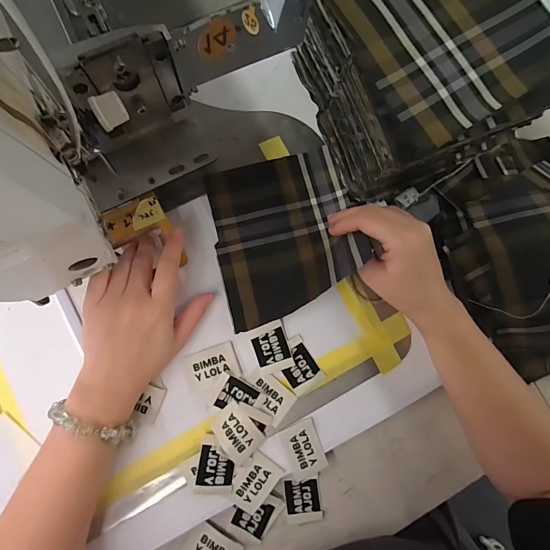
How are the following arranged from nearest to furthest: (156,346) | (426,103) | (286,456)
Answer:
(426,103), (156,346), (286,456)

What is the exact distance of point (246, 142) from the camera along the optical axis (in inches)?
14.02

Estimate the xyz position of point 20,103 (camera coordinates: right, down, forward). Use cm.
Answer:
(-11.6, -7.8, 15.2)

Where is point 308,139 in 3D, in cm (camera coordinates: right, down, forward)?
(3.6, -14.5, 35.6)

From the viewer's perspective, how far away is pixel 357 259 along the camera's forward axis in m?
0.279

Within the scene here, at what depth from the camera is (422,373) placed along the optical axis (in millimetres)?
326

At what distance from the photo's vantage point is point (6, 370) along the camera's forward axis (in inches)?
12.12

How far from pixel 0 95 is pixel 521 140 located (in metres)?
0.485

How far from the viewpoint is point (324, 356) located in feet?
1.073

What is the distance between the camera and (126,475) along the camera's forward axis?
0.972 ft

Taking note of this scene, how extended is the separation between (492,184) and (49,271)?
401 mm

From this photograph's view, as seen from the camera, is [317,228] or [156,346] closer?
[156,346]

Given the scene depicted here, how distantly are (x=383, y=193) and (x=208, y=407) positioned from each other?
270 millimetres

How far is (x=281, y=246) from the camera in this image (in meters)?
0.340

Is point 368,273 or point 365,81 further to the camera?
point 368,273

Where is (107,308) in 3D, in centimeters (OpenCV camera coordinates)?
(-13.5, 2.7, 26.9)

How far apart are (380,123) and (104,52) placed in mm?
204

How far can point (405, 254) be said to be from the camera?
0.893ft

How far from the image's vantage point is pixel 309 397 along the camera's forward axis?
319 millimetres

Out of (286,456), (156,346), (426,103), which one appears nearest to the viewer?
(426,103)

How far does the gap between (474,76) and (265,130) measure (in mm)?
191

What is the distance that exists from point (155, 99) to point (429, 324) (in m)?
0.311

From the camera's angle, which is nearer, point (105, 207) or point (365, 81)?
point (365, 81)
